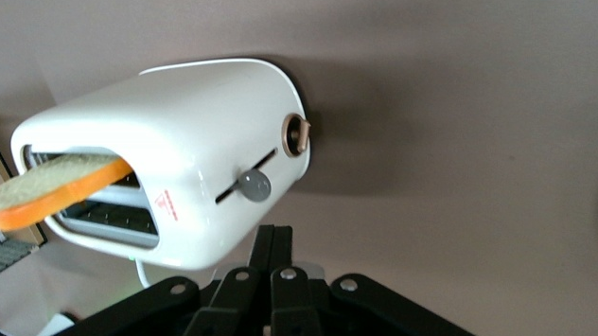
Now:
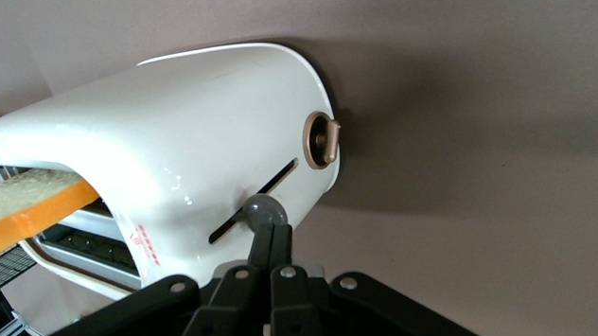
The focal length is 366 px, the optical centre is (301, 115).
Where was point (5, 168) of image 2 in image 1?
[38, 155]
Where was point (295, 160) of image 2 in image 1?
[276, 149]
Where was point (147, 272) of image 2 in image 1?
[165, 228]
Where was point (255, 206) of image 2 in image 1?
[248, 178]
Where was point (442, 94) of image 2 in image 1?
[386, 101]
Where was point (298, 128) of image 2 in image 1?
[278, 125]
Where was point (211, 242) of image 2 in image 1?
[217, 203]
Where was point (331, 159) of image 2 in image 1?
[303, 149]
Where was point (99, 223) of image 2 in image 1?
[126, 195]
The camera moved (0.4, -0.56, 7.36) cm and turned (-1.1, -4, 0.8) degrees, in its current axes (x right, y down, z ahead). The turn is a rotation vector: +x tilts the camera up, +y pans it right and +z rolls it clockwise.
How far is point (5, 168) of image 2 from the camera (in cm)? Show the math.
In image 1: (38, 155)
Lens distortion: small
Corrected for the turn = (38, 155) rotated by (1.1, 4, -0.8) degrees = (76, 150)
Parallax in x = 76 - 5 = 71 px
Pixels from centre = 76 - 301 = -225 px
Depth = (focal length · move right - pixels from centre · move ahead) / parallax = (366 · 0.4 - (-225) · 7.36) / 71 = (146.4 - (-1656)) / 71 = 1802.4 / 71 = 25.4 cm
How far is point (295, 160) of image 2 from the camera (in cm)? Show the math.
In image 1: (276, 149)
Lens distortion: small
Corrected for the turn = (276, 149) rotated by (1.1, 4, -0.8) degrees = (302, 142)
Parallax in y = 142 - 160 = -18 px
Pixels from centre = 142 - 115 = 27 px
Depth = (focal length · move down - pixels from centre · move ahead) / parallax = (366 · (-0.56) - 27 · 7.36) / (-18) = (-204.96 - 198.72) / (-18) = -403.68 / (-18) = 22.4 cm
